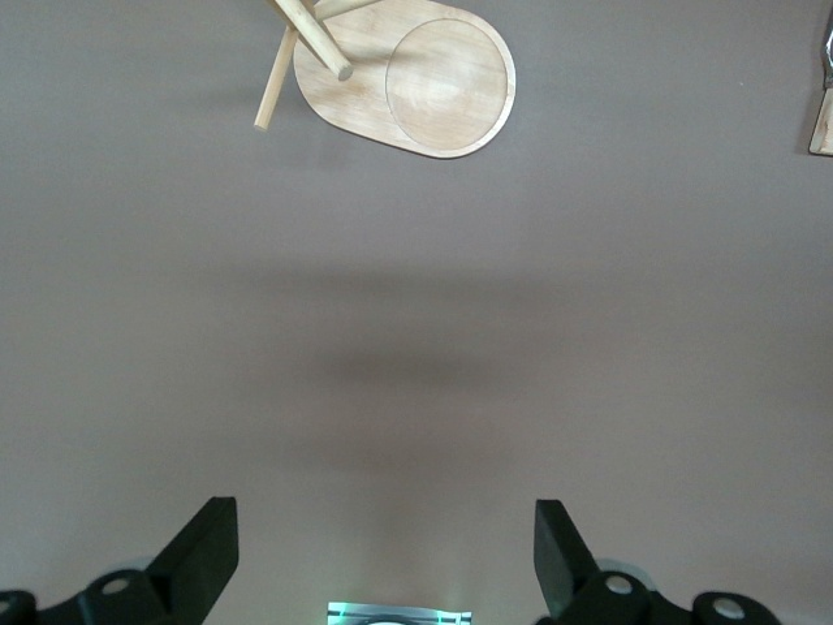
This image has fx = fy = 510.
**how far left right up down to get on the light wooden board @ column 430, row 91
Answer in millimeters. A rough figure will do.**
Needs 19 millimeters to the right and 254 millimeters up to point at the light wooden board @ column 430, row 91.

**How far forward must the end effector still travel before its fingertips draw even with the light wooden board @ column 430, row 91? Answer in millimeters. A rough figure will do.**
Estimated 352 millimeters.

